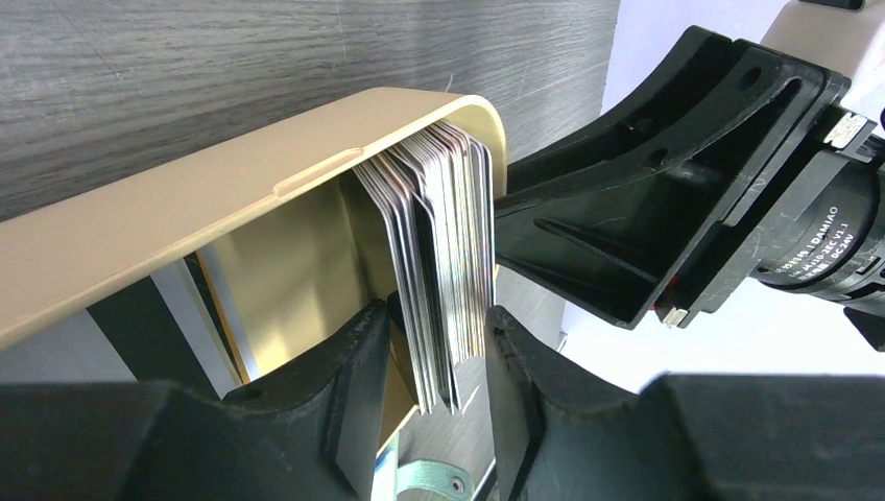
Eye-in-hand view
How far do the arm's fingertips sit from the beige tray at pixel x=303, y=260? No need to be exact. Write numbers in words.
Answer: four centimetres
